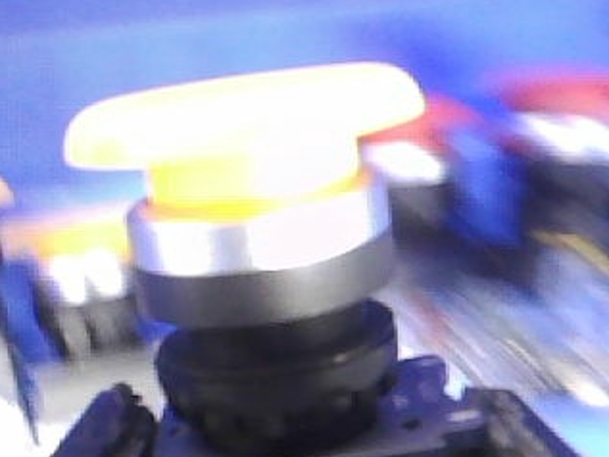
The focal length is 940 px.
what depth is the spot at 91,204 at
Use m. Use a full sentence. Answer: Relative to the camera, the spot at 91,204 sits at a depth of 0.25 m.
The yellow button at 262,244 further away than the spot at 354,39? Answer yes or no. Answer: No.
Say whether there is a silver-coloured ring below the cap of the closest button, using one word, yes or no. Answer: Yes
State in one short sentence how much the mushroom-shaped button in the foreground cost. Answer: The photo doesn't show what the button cost, so I can't tell.
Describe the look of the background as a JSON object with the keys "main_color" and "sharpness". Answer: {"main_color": "blue", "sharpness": "blurry"}
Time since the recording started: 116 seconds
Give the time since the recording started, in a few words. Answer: 116 seconds
